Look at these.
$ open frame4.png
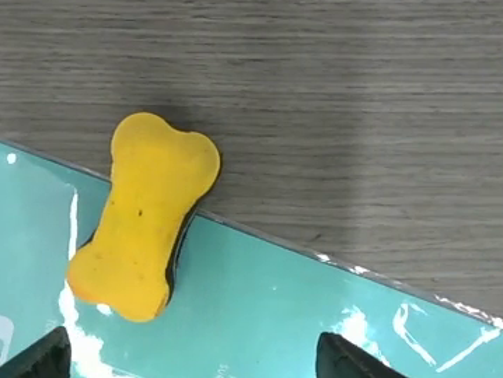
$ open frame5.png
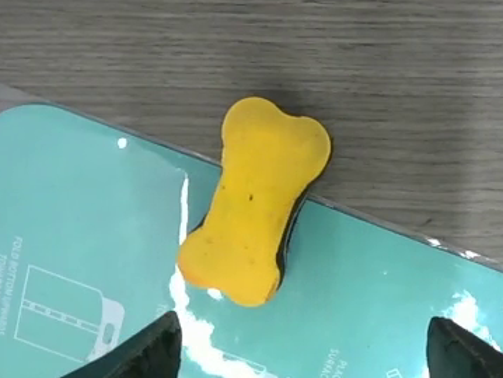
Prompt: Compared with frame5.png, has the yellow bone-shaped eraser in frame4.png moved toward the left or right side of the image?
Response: left

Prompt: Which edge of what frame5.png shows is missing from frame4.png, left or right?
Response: left

